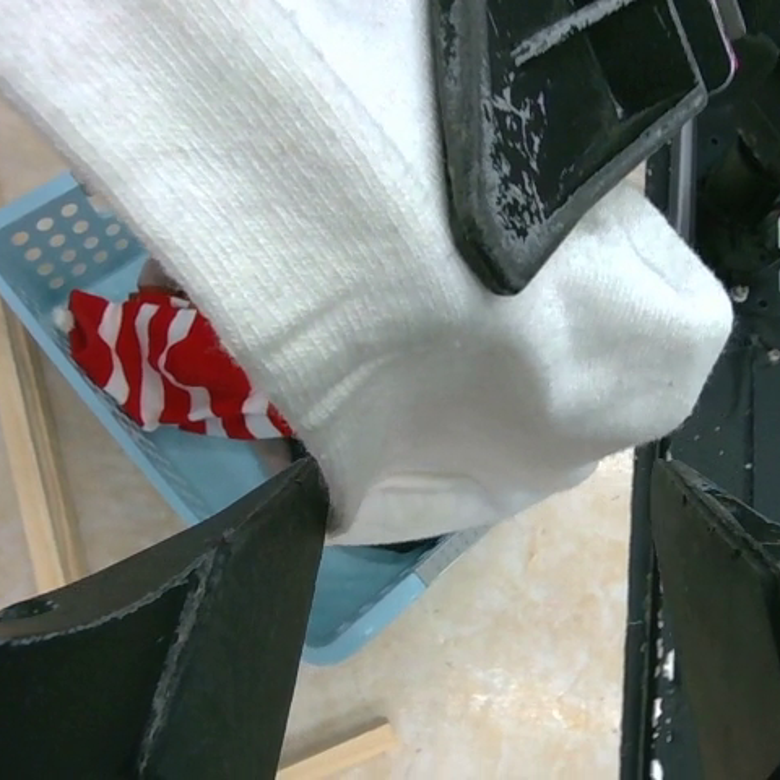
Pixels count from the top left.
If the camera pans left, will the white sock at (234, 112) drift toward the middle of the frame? yes
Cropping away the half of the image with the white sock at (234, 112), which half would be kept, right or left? right
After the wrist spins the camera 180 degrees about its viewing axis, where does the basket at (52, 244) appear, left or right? right
